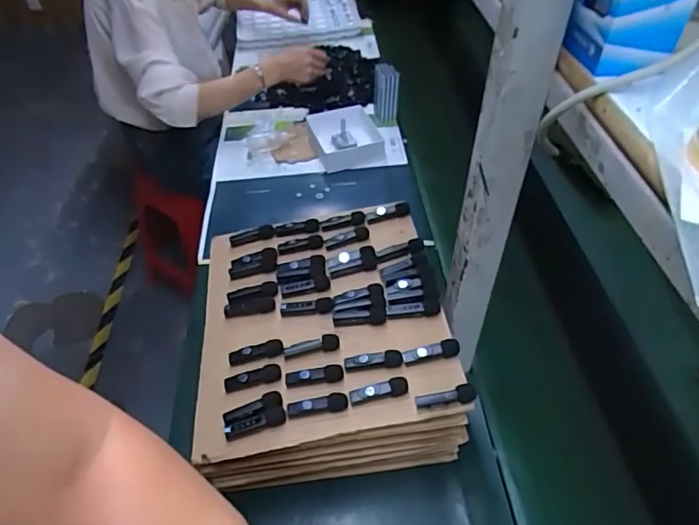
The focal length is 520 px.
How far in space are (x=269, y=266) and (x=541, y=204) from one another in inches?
15.36

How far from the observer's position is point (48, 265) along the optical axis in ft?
6.50

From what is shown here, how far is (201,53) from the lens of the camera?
4.158ft

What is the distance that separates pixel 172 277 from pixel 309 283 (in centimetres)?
126.2

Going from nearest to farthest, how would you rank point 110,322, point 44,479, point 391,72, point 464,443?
point 44,479
point 464,443
point 391,72
point 110,322

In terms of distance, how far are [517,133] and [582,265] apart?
39.0 centimetres

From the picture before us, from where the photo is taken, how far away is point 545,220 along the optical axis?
746 millimetres

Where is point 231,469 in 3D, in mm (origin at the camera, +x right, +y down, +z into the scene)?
(-129, 225, 569)

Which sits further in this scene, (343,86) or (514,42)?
(343,86)

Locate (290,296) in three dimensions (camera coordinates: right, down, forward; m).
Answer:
(-0.077, 0.044, 0.673)

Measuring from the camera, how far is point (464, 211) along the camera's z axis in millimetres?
537

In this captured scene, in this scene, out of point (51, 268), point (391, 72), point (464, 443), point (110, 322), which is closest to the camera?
point (464, 443)

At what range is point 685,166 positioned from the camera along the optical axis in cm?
28.8

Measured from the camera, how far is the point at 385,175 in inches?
40.66

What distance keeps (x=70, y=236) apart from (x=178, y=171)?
884mm

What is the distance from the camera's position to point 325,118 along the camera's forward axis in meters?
1.12

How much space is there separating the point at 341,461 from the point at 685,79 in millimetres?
491

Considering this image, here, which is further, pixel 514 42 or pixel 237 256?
pixel 237 256

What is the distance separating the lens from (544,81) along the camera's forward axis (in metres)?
0.41

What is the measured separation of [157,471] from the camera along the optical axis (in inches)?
14.28

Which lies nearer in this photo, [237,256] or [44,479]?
[44,479]

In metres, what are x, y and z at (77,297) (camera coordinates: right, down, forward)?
(-0.904, 0.116, 1.736)

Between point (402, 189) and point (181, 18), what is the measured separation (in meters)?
0.62
